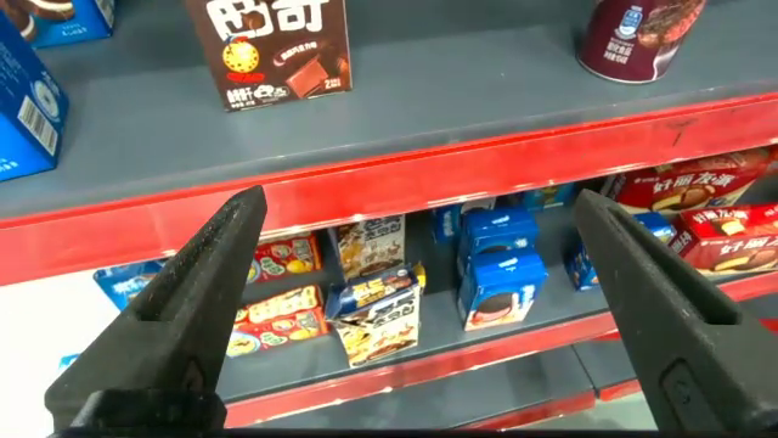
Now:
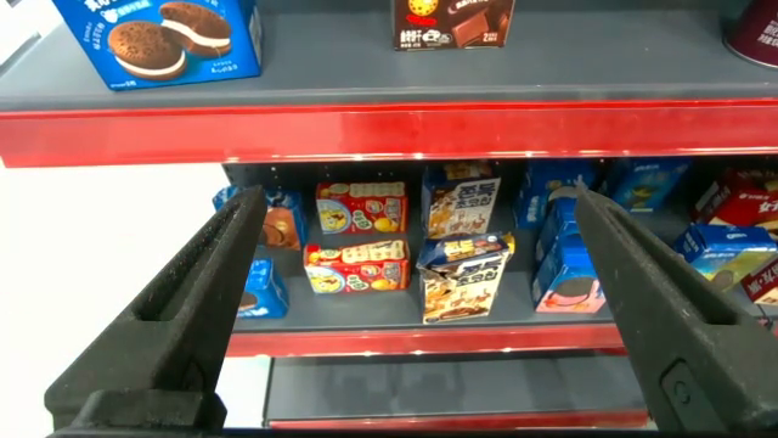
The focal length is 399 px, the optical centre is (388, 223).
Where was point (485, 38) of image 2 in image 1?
[327, 85]
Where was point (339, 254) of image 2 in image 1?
[246, 315]
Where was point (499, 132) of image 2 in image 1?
[352, 194]
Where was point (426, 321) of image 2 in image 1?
[353, 366]
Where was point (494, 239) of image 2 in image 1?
[404, 272]
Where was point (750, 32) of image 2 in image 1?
[597, 49]
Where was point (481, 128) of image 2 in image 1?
[332, 193]
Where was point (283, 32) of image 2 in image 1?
[94, 103]
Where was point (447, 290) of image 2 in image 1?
[365, 334]
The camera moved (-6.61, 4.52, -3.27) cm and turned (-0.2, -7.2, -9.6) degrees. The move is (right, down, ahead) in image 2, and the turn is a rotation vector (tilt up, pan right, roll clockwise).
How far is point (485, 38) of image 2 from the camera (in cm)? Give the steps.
Match in image 1: (327, 85)
Lens distortion: small
With the camera's turn undone = (327, 85) rotated by (0.2, 7.2, 9.6) degrees = (401, 80)
Disparity in x = 401 − 485 = -84 px
Pixels from centre = 401 − 388 = 13 px
Depth = (focal length × move right − pixels from centre × move ahead) ÷ disparity = (399 × (-6.61) − 13 × (-3.27)) ÷ (-84) = (-2637.39 − (-42.51)) ÷ (-84) = -2594.88 ÷ (-84) = 30.9 cm
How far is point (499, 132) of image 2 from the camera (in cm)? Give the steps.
Match in image 1: (352, 194)
Lens distortion: small
With the camera's turn undone = (352, 194) rotated by (0.2, 7.2, 9.6) degrees = (407, 191)
Disparity in x = 407 − 499 = -92 px
Pixels from centre = 407 − 388 = 19 px
Depth = (focal length × move right − pixels from centre × move ahead) ÷ disparity = (399 × (-6.61) − 19 × (-3.27)) ÷ (-92) = (-2637.39 − (-62.13)) ÷ (-92) = -2575.26 ÷ (-92) = 28.0 cm
